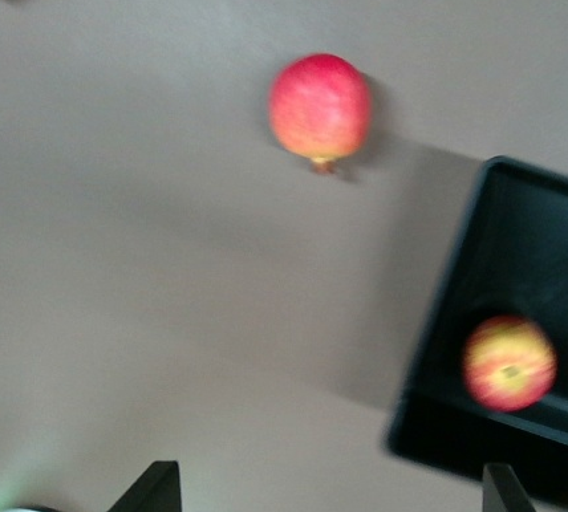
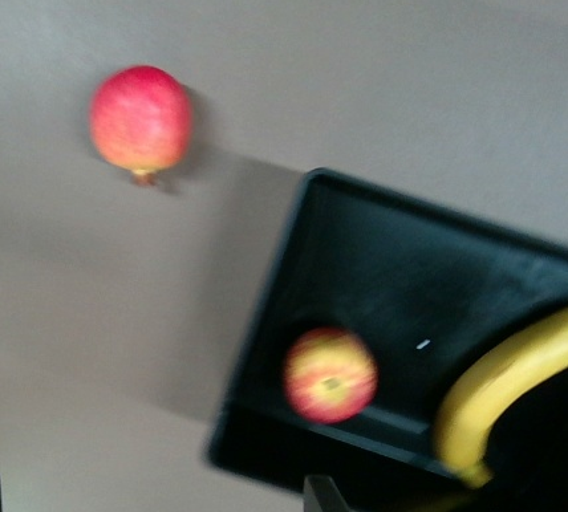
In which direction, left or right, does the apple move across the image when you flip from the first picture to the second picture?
left

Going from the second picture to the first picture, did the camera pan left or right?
left

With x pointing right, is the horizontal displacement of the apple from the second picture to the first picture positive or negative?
positive

